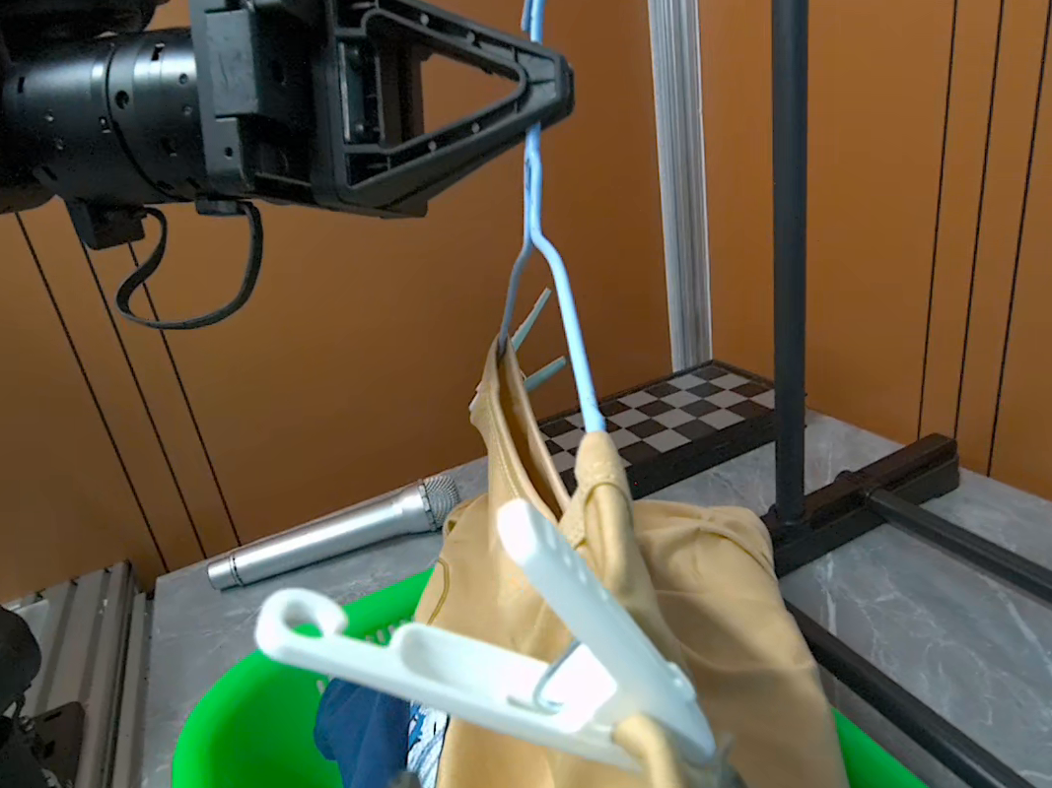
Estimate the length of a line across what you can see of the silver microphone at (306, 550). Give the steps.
Physical size ~ 23.3 cm
Edge pixels: (213, 585), (457, 494)
Size in the image = sqrt((457 - 213)**2 + (585 - 494)**2) = 260 px
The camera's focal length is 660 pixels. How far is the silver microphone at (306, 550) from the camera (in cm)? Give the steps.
Distance = focal length * physical size / size in the image = 660 * 23.3 / 260 = 59.1 cm
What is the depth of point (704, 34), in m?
0.78
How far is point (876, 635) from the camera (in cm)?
45.7
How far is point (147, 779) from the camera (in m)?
0.44
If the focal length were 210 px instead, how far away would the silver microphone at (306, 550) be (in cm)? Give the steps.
Distance = focal length * physical size / size in the image = 210 * 23.3 / 260 = 18.8 cm
